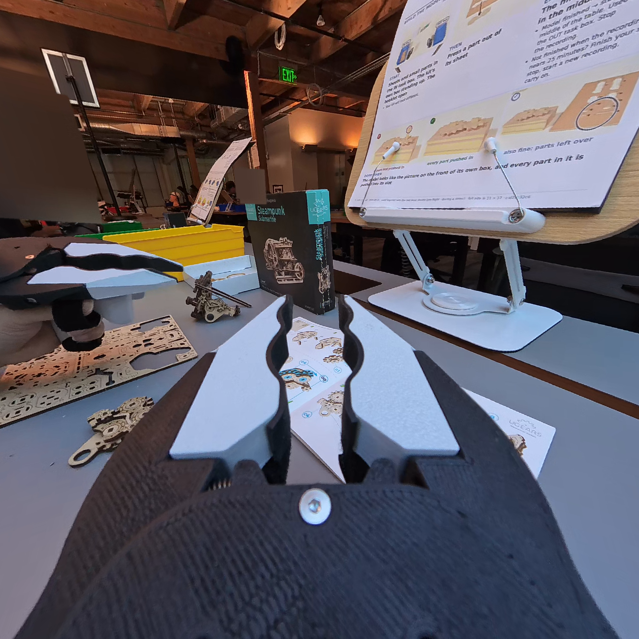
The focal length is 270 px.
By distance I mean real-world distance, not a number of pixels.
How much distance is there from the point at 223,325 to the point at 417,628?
388mm

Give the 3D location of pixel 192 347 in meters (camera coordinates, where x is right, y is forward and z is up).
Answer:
(-0.158, 0.332, -0.035)

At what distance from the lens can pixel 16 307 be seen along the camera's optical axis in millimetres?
206

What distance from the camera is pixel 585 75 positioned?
0.688 feet

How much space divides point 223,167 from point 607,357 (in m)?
1.441

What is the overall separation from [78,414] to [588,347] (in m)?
0.510

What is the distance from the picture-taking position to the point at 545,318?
1.134ft

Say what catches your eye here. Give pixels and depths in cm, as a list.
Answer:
- thin wooden sheet (86, 359): 31.9 cm
- smooth grey table (587, 345): 29.2 cm
- open paper booklet (311, 380): 25.5 cm

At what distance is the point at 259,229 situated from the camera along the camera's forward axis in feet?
1.509

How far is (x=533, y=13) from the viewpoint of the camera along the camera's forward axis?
0.780 ft

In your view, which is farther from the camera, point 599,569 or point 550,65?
point 550,65

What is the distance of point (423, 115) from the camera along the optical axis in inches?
12.74

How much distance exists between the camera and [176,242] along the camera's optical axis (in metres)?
0.587

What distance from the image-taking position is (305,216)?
351 mm

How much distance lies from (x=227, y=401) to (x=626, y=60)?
34.4 cm

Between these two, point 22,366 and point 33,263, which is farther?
point 22,366

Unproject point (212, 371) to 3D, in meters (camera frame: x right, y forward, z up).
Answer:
(-0.034, 0.086, -0.017)

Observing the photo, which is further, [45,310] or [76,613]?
[45,310]
